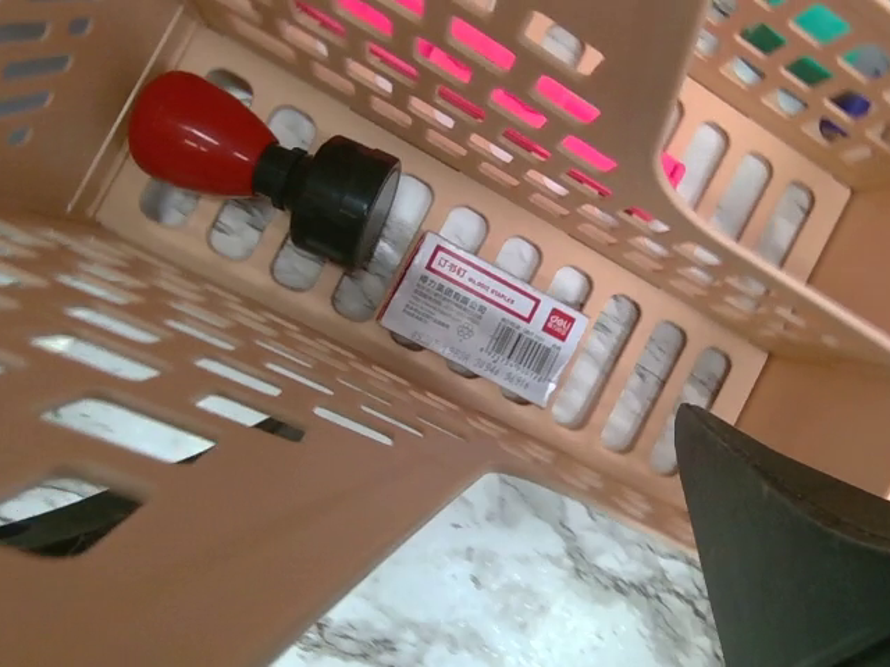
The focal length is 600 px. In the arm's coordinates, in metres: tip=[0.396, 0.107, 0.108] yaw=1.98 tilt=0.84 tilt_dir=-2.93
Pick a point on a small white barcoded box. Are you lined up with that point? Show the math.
Small white barcoded box: pixel (486, 317)
Spot straight below the gripper: (453, 376)
Error right in the image: about 0.012 m
Error up in the image: about 0.023 m
Image right, in the arm's axes = (cos(yaw), sin(yaw)) = (cos(1.98), sin(1.98)) = (-0.398, 0.917)
Image up, in the arm's axes = (-sin(yaw), cos(yaw)) = (-0.917, -0.398)
Move = error right * image right + error up * image up = 0.012 * (-0.398, 0.917) + 0.023 * (-0.917, -0.398) = (-0.026, 0.002) m
Target = tip + move = (0.396, 0.107) + (-0.026, 0.002) = (0.370, 0.109) m
Length of the move = sqrt((-0.026)^2 + 0.002^2) = 0.026 m
Lined up (within 0.02 m)? 0.026 >= 0.02, so no
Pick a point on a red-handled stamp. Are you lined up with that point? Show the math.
Red-handled stamp: pixel (249, 154)
Spot straight below the gripper: (453, 376)
Error right in the image: about -0.068 m
Error up in the image: about 0.076 m
Image right, in the arm's axes = (cos(yaw), sin(yaw)) = (cos(1.98), sin(1.98)) = (-0.398, 0.917)
Image up, in the arm's axes = (-sin(yaw), cos(yaw)) = (-0.917, -0.398)
Move = error right * image right + error up * image up = -0.068 * (-0.398, 0.917) + 0.076 * (-0.917, -0.398) = (-0.043, -0.093) m
Target = tip + move = (0.396, 0.107) + (-0.043, -0.093) = (0.353, 0.014) m
Length of the move = sqrt((-0.043)^2 + (-0.093)^2) = 0.102 m
Lined up (within 0.02 m)? 0.102 >= 0.02, so no
